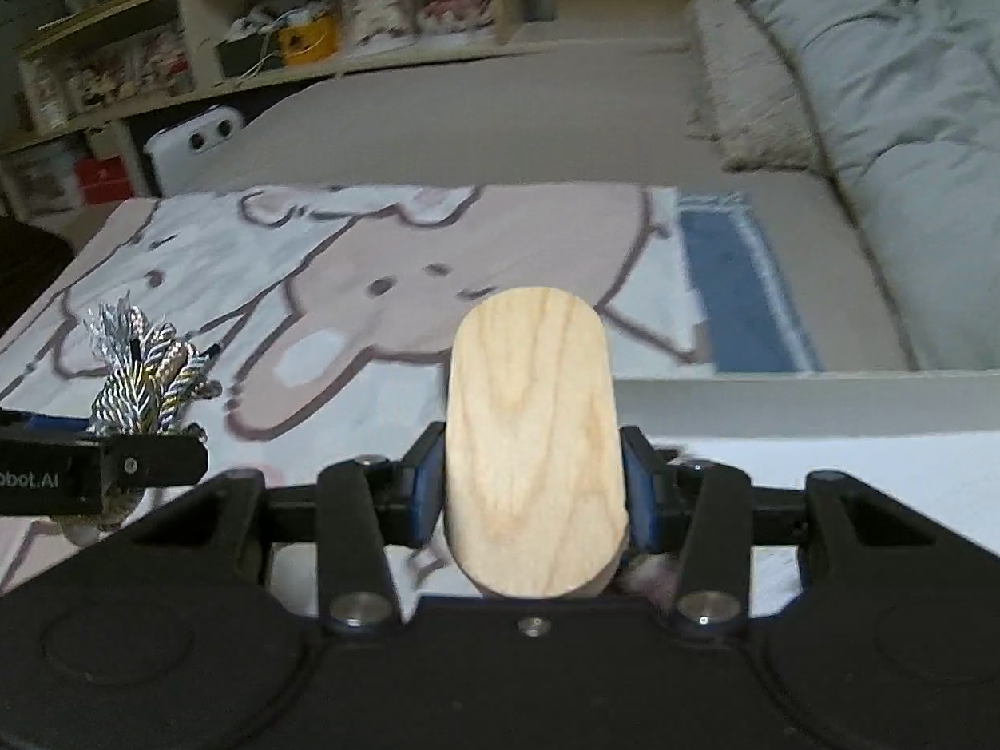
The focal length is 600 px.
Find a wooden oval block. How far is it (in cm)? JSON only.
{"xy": [537, 520], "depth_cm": 10.9}
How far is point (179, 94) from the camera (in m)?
1.157
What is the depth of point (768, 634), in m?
0.050
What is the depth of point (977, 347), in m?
0.331
